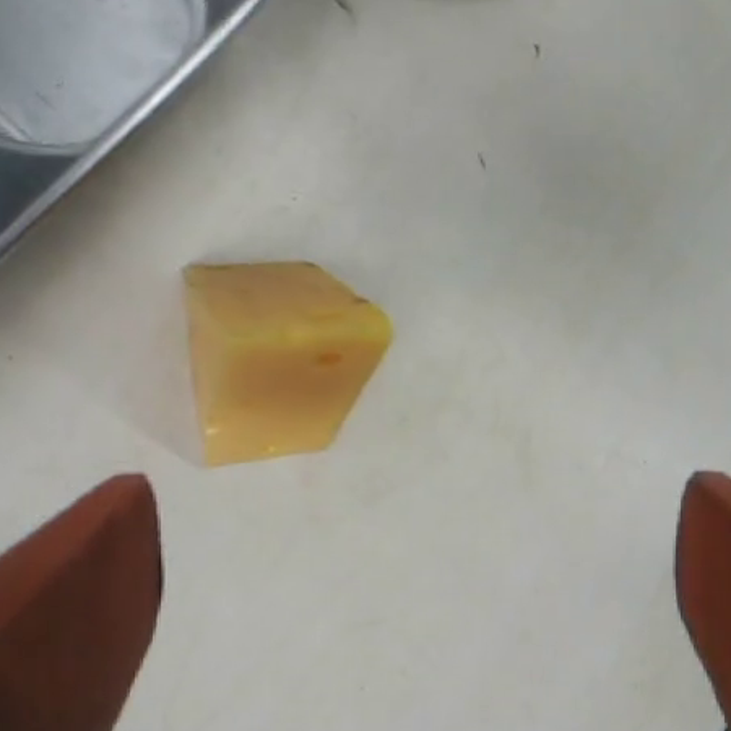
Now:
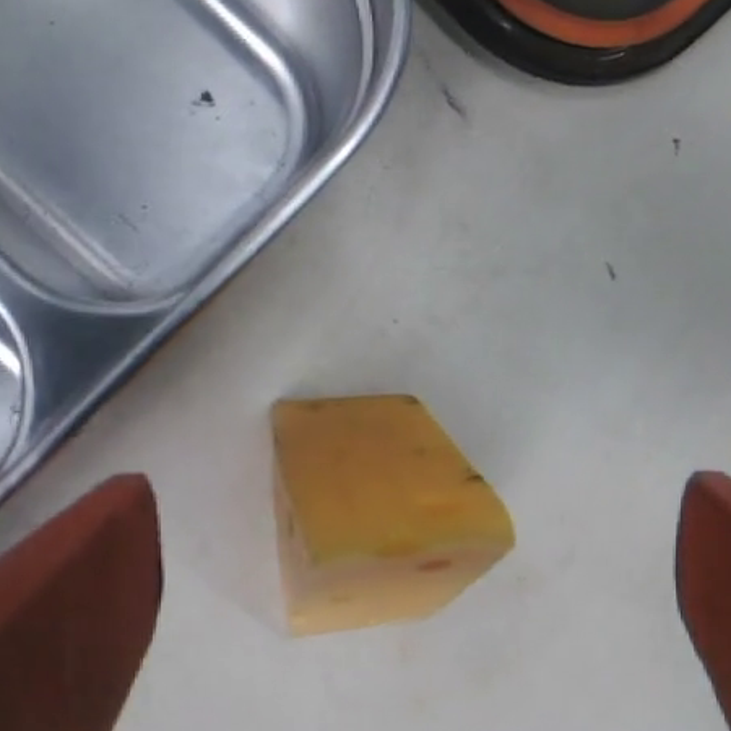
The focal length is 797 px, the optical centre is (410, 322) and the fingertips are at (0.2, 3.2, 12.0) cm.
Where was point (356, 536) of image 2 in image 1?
[263, 331]
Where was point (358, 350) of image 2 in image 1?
[260, 222]
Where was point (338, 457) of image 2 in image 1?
[246, 291]
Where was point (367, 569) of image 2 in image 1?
[272, 356]
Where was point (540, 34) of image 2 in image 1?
out of view
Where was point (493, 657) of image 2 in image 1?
[379, 481]
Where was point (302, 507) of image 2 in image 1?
[216, 313]
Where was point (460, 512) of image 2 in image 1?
[349, 318]
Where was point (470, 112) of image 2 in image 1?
[356, 11]
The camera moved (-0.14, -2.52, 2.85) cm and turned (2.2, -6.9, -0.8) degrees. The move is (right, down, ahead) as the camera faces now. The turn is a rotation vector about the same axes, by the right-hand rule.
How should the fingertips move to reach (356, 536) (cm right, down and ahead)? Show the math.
Match in image 1: (263, 331)
Lens distortion: small
Corrected for the turn = (263, 331) rotated by (-2.2, 6.9, 0.8) degrees = (360, 360)
Parallax in y = 360 - 536 = -176 px
Pixels from centre = 360 - 322 = 38 px
Depth = (focal length * move down - pixels from centre * move ahead) / parallax = (797 * (-2.52) - 38 * 2.85) / (-176) = (-2008.44 - 108.3) / (-176) = -2116.74 / (-176) = 12.0 cm
Right of the camera = (x - centre x) * depth / focal length = (356 - 410) * 12.0 / 797 = -0.8 cm
Down from the camera = (y - centre y) * depth / focal length = (536 - 322) * 12.0 / 797 = 3.2 cm
Offset = (right, down, depth) - fingertips = (-0.8, 3.2, 12.0) - (0.2, 3.2, 12.0) = (-1.0, 0.0, 0.0) cm
Would closing now pinch that exact spot? yes
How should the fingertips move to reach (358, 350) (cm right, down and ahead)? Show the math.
Match in image 1: (260, 222)
Lens distortion: small
Corrected for the turn = (260, 222) rotated by (-2.2, 6.9, 0.8) degrees = (359, 253)
Parallax in y = 253 - 350 = -97 px
Pixels from centre = 253 - 322 = -69 px
Depth = (focal length * move down - pixels from centre * move ahead) / parallax = (797 * (-2.52) - (-69) * 2.85) / (-97) = (-2008.44 - (-196.65)) / (-97) = -1811.79 / (-97) = 18.7 cm
Right of the camera = (x - centre x) * depth / focal length = (358 - 410) * 18.7 / 797 = -1.2 cm
Down from the camera = (y - centre y) * depth / focal length = (350 - 322) * 18.7 / 797 = 0.7 cm
Offset = (right, down, depth) - fingertips = (-1.2, 0.7, 18.7) - (0.2, 3.2, 12.0) = (-1.4, -2.5, 6.7) cm
Would closing now pinch that exact spot? no
